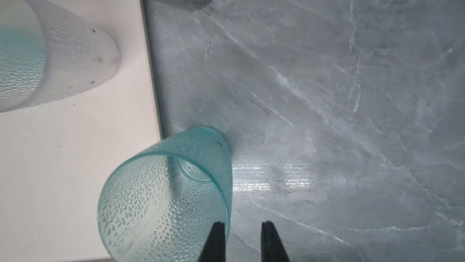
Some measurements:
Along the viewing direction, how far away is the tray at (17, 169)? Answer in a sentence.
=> It's roughly 10.0 inches from the lens.
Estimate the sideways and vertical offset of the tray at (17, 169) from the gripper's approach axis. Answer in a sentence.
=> Aligning the claw with the tray at (17, 169) in the end effector's frame takes 9.8 inches to the left and 3.5 inches down.
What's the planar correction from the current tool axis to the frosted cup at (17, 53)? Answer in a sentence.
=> Move the gripper 5.5 inches to the left and 1.9 inches up.
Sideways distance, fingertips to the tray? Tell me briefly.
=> Close to 9.8 inches to the left.
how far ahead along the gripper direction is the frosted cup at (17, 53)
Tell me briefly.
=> 3.2 inches in the pointing direction.
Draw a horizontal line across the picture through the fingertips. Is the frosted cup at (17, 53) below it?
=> No.
